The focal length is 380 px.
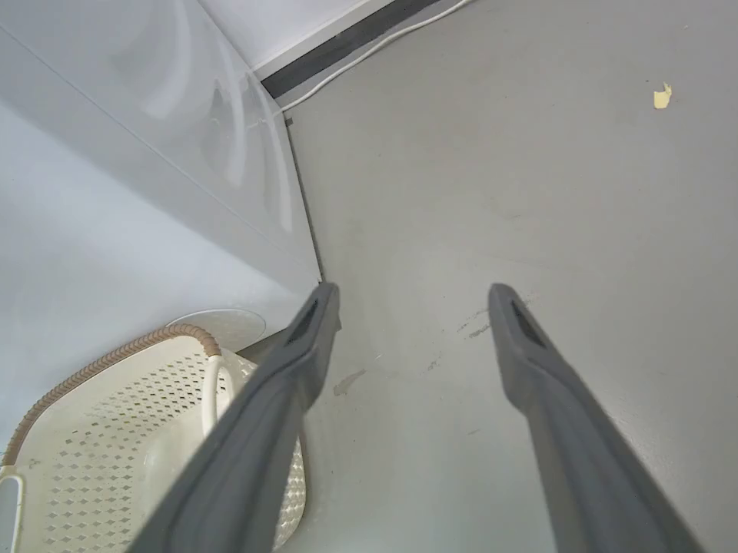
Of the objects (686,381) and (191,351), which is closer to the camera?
(686,381)

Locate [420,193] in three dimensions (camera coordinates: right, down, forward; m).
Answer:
(0.074, -0.120, 0.533)

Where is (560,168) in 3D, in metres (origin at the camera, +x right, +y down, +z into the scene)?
(0.243, -0.138, 0.457)

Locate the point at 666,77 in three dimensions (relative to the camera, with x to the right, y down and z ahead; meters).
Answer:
(0.386, -0.261, 0.443)

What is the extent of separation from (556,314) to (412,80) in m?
0.47

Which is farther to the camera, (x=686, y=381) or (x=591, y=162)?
(x=591, y=162)

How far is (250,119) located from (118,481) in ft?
1.71

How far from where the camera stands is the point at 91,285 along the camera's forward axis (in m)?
0.33

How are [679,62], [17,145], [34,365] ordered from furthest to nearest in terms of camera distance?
[679,62] > [34,365] > [17,145]

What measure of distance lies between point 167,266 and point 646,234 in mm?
478

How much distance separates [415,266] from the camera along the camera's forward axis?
48.6 centimetres

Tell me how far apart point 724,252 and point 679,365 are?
0.13 metres

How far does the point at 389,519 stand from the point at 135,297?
1.065 ft

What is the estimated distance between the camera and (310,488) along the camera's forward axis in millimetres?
423

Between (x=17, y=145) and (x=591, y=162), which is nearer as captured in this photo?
(x=17, y=145)

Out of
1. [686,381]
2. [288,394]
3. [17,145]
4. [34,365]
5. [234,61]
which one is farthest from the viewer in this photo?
[234,61]

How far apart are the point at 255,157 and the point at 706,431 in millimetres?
575

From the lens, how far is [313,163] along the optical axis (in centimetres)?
65.9

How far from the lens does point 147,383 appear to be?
0.45m

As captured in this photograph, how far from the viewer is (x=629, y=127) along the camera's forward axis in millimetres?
438

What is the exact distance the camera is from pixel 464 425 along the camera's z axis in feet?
1.25

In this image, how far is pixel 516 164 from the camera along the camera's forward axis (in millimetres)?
485

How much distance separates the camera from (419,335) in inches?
17.50
